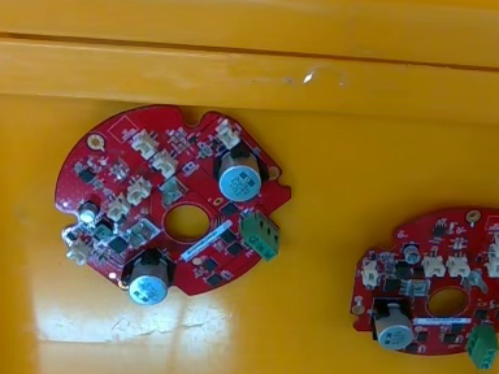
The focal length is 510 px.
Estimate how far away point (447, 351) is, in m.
0.257
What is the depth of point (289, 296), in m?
0.242
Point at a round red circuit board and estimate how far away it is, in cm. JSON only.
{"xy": [155, 157], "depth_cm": 19.7}
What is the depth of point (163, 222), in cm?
21.4
